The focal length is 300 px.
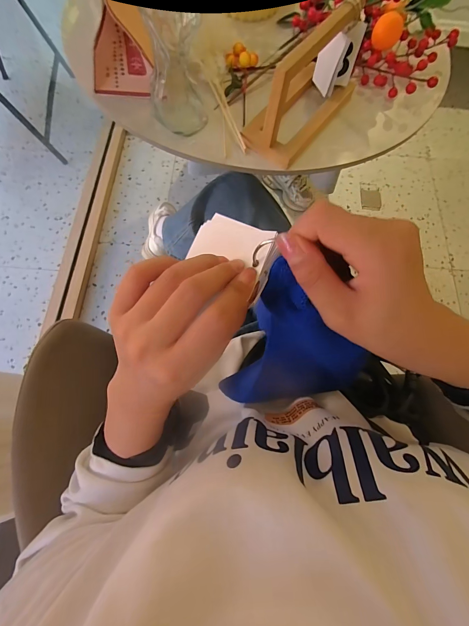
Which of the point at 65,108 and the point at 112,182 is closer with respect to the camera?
the point at 112,182

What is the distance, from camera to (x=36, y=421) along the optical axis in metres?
0.345

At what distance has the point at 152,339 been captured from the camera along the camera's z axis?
0.161 meters

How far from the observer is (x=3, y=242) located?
1.181 metres

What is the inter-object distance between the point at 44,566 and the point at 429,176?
70.52 inches

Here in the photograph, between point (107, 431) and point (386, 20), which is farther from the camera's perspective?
point (386, 20)

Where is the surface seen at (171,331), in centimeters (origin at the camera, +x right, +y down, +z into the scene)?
(-3.3, 1.0, 15.8)

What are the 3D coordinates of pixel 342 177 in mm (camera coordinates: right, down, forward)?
(492, -617, 1365)

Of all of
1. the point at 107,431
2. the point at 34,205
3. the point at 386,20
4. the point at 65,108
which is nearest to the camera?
the point at 107,431

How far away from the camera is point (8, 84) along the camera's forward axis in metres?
1.534

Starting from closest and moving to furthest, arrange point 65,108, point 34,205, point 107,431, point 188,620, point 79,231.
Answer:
point 188,620 → point 107,431 → point 79,231 → point 34,205 → point 65,108

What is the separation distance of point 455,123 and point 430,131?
0.207 metres

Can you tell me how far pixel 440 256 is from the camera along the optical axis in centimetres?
121.3

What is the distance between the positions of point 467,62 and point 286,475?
2.111 m

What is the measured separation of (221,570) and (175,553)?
1.02 inches

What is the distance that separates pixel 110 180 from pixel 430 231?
4.456 ft

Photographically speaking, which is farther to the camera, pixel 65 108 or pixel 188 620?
pixel 65 108

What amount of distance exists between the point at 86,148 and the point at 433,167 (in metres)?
1.649

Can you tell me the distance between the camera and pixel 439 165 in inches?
56.68

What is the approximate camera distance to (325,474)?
19.7 centimetres

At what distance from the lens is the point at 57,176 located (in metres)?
1.307

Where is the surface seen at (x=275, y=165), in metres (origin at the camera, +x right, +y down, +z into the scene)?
(0.059, -0.211, 0.427)

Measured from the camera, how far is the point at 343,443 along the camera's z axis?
211 millimetres
